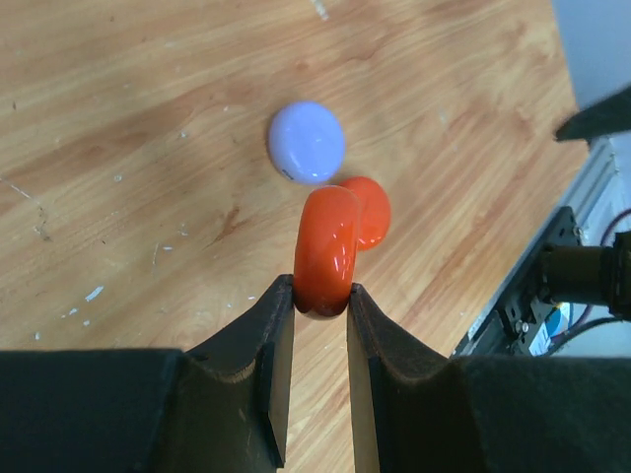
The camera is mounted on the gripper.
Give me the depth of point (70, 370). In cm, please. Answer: 3.3
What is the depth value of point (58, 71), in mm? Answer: 166
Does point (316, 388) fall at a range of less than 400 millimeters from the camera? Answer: yes
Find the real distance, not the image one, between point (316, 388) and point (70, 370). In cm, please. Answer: 23.0
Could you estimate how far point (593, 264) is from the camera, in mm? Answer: 379
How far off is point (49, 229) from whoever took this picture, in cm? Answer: 16.3
